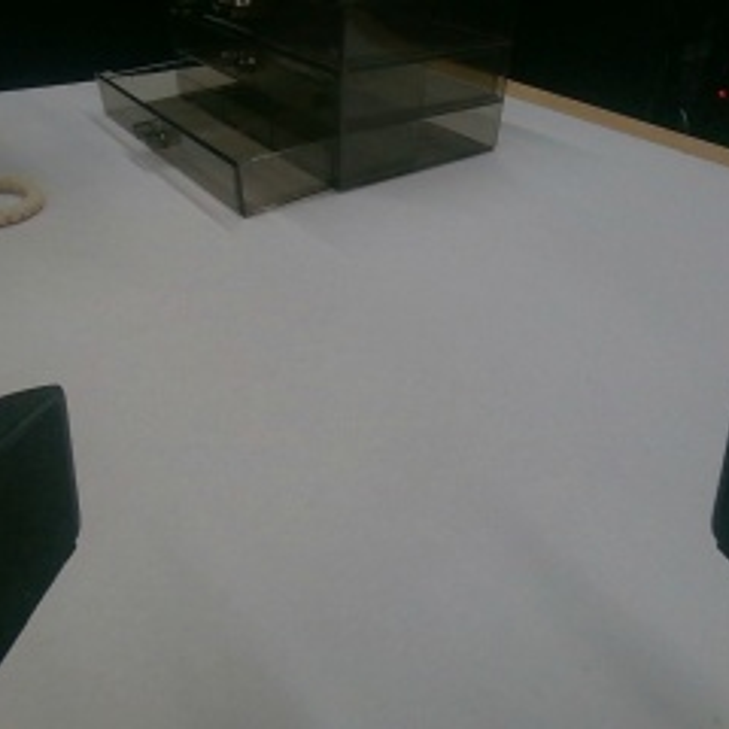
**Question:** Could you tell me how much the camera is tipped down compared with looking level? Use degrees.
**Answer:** 37

